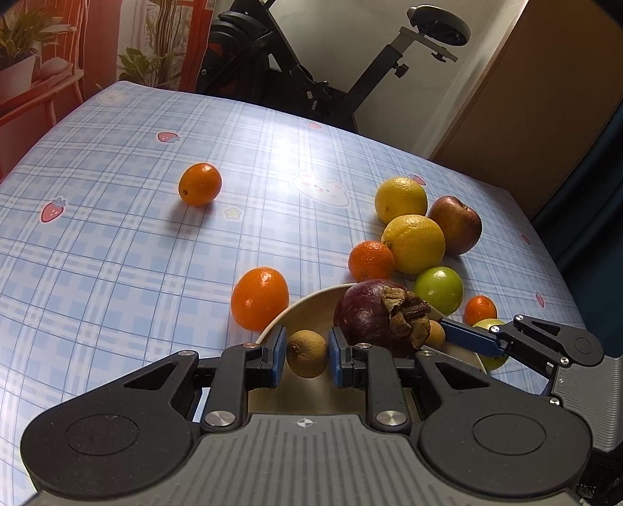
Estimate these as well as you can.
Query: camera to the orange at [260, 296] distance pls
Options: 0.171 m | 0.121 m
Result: 0.171 m
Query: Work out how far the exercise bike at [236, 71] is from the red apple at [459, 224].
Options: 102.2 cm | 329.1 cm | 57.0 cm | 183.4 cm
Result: 102.2 cm
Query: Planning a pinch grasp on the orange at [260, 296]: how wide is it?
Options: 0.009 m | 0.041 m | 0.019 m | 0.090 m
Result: 0.041 m
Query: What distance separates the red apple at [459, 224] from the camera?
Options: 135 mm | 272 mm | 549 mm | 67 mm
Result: 272 mm
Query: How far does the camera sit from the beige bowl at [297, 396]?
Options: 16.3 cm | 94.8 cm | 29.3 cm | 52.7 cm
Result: 16.3 cm
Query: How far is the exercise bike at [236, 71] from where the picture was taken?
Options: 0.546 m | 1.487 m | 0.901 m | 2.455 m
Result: 0.901 m
